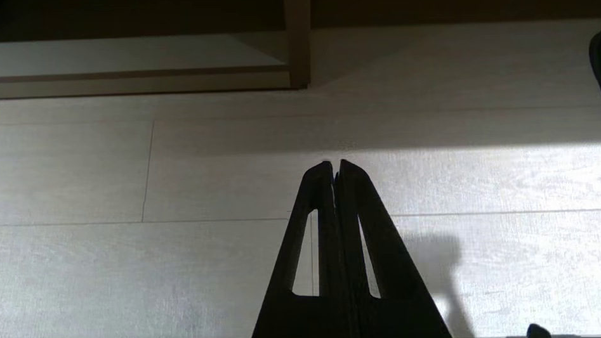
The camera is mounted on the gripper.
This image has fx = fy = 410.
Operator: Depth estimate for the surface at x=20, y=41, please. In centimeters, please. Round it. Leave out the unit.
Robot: 76
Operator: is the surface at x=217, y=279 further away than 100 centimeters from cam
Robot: no
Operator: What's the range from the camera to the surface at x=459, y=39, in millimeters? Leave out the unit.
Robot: 818
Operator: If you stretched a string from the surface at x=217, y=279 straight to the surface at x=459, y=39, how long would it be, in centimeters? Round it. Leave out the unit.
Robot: 64
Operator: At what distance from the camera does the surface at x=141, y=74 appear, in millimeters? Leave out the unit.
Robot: 737
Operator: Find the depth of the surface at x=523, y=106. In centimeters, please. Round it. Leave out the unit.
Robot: 76
